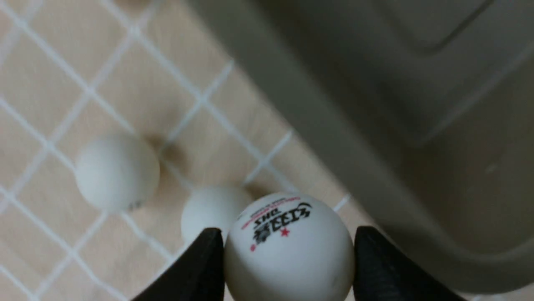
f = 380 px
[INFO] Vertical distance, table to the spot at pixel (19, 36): 0.0 cm
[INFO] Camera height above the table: 19.4 cm
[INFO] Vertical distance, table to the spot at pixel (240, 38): 9.4 cm
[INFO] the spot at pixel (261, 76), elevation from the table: 9.2 cm
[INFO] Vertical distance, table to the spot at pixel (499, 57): 0.0 cm
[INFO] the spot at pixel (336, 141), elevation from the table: 9.1 cm
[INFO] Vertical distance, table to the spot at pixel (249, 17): 9.4 cm
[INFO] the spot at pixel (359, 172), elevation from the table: 9.1 cm
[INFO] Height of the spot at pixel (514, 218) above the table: 7.1 cm
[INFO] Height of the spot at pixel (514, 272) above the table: 8.7 cm
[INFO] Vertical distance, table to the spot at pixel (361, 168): 9.0 cm
